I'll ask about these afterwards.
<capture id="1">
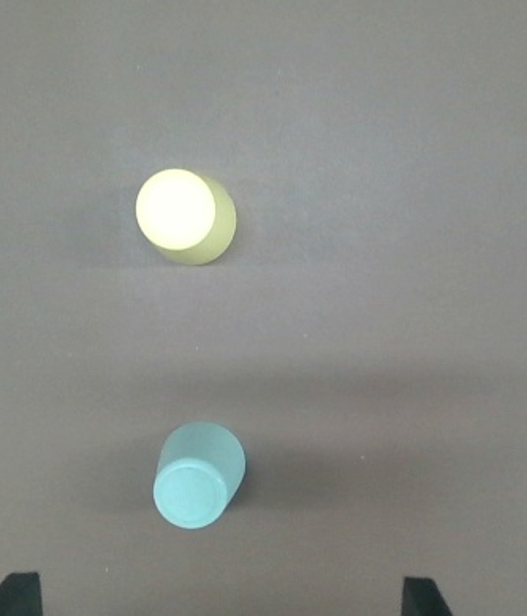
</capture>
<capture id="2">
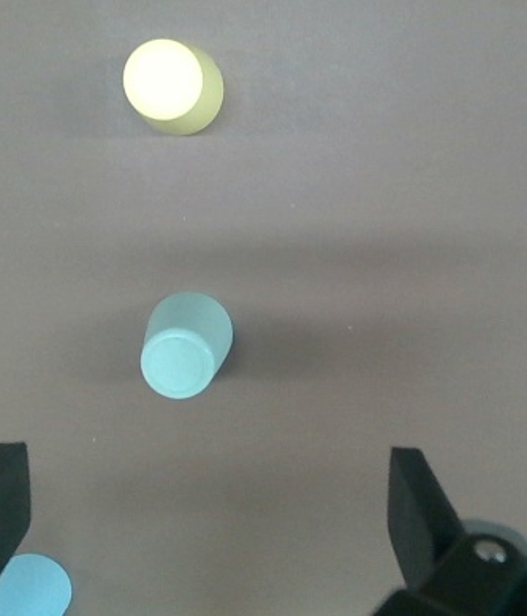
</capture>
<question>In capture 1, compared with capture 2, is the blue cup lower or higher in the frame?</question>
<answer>lower</answer>
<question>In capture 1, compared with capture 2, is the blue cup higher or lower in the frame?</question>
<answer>lower</answer>
